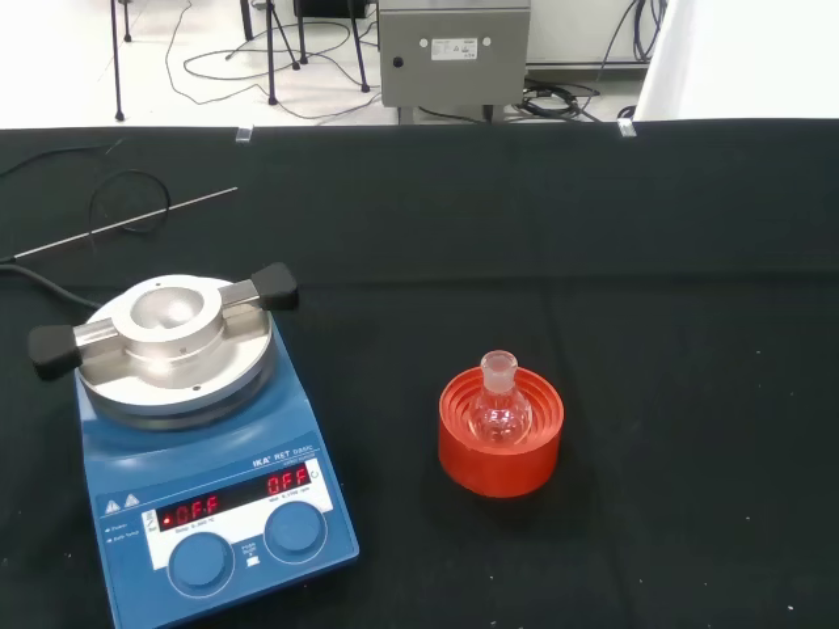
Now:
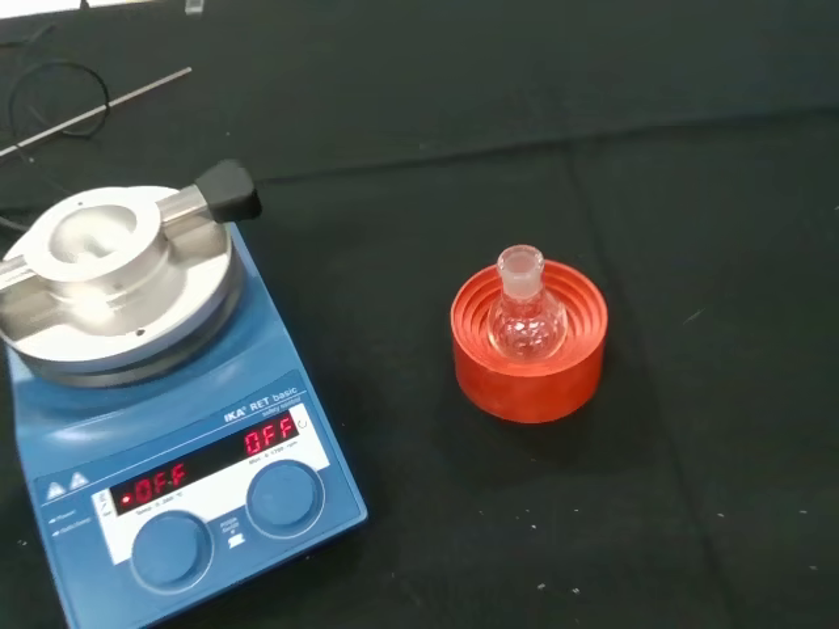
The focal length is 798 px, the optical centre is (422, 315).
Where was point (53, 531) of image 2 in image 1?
[107, 538]
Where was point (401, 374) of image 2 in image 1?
[394, 448]
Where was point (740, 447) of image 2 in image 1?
[661, 531]
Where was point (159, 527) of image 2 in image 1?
[192, 544]
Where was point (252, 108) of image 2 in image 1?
[286, 224]
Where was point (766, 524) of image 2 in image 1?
[676, 592]
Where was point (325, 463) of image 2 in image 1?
[330, 507]
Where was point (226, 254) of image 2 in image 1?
[267, 336]
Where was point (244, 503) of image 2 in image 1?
[262, 532]
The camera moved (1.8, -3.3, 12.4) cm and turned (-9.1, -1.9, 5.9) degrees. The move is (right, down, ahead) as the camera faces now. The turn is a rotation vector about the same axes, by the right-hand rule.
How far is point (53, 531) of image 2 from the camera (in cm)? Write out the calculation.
In image 1: (107, 538)
Lens distortion: small
Without the rotation = (107, 538) rotated by (9.1, 1.9, -5.9) degrees = (164, 433)
Shift in x = 164 - 53 = 111 px
Pixels from centre = 164 - 422 = -258 px
Depth = (focal length × move right - pixels from centre × move ahead) / shift = (798 × 1.8 - (-258) × 12.4) / 111 = (1436.4 - (-3199.2)) / 111 = 4635.6 / 111 = 41.8 cm
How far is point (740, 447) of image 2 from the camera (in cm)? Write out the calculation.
In image 1: (661, 531)
Lens distortion: small
Without the rotation = (661, 531) rotated by (9.1, 1.9, -5.9) degrees = (697, 375)
Shift in y = 375 - 447 = -72 px
Pixels from centre = 375 - 315 = 60 px
Depth = (focal length × move down - pixels from centre × move ahead) / shift = (798 × (-3.3) - 60 × 12.4) / (-72) = (-2633.4 - 744) / (-72) = -3377.4 / (-72) = 46.9 cm
